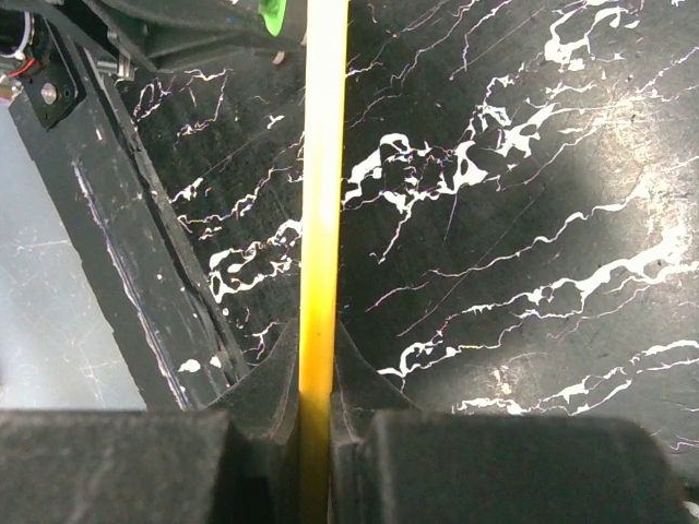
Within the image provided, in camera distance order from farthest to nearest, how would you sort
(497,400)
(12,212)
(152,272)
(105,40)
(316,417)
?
(12,212) → (152,272) → (497,400) → (105,40) → (316,417)

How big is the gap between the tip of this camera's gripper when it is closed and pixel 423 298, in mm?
201

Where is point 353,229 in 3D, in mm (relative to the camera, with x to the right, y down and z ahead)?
(2, -23, 349)

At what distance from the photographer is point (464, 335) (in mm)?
330

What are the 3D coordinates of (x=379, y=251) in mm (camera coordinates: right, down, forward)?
(21, -7, 344)

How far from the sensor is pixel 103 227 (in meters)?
0.460

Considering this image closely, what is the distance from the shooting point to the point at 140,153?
42.2cm

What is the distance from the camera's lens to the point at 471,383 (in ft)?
1.096

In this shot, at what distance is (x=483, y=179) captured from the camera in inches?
12.05

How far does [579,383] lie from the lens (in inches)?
12.01

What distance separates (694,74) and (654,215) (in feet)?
0.242

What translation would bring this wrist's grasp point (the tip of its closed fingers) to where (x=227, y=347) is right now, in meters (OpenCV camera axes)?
(-0.095, 0.059, 0.277)

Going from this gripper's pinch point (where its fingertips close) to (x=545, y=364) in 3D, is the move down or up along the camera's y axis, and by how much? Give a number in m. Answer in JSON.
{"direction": "down", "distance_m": 0.047}

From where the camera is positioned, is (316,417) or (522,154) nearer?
(316,417)

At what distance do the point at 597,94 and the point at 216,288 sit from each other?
316 millimetres

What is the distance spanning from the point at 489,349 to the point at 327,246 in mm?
270

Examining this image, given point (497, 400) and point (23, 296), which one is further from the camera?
point (23, 296)

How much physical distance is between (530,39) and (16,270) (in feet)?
1.895

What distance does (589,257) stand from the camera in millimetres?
290

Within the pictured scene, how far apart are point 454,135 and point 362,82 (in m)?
0.075

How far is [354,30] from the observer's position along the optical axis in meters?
0.321

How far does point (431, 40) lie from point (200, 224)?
0.775 ft

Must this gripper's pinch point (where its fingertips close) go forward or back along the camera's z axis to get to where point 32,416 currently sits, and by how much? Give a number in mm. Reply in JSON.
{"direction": "back", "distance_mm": 115}

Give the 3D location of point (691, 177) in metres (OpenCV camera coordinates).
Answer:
(0.183, -0.045, 0.263)

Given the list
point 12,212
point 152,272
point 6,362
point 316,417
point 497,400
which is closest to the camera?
point 316,417

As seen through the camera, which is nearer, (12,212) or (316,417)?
(316,417)

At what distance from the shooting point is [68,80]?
0.437 m
